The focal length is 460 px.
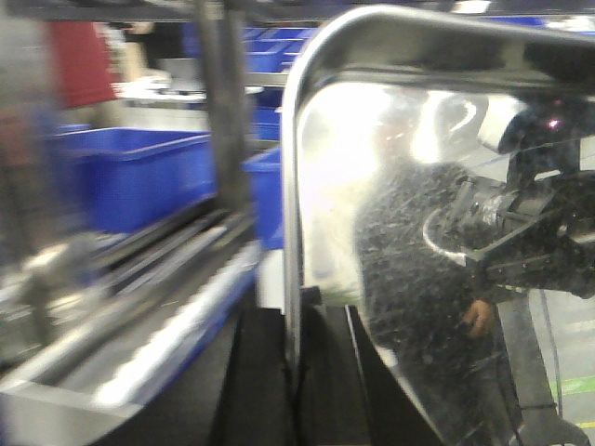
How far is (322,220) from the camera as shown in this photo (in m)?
0.160

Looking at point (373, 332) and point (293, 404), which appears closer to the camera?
point (293, 404)

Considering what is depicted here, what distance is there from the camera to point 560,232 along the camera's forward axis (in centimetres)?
19.3

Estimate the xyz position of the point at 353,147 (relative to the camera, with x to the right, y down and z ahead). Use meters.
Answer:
(0.024, -0.019, 0.166)

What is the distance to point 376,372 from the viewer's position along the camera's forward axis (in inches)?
3.33

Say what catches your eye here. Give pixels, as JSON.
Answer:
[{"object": "mirror-shiny silver tray", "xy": [390, 186]}]

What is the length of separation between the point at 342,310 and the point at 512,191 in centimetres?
11.6

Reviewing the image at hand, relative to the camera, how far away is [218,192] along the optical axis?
960mm

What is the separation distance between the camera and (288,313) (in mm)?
106

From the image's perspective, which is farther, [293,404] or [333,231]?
[333,231]

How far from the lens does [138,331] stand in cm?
55.5

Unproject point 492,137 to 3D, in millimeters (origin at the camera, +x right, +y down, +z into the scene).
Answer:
(82, -25, 185)

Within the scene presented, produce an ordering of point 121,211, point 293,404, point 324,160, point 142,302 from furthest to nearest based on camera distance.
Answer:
point 121,211 > point 142,302 > point 324,160 > point 293,404

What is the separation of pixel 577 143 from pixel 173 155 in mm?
807

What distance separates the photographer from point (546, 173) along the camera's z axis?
19.0 centimetres

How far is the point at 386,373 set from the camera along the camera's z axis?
3.34 inches

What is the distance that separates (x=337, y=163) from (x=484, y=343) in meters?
0.098

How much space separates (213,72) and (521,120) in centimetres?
82.1
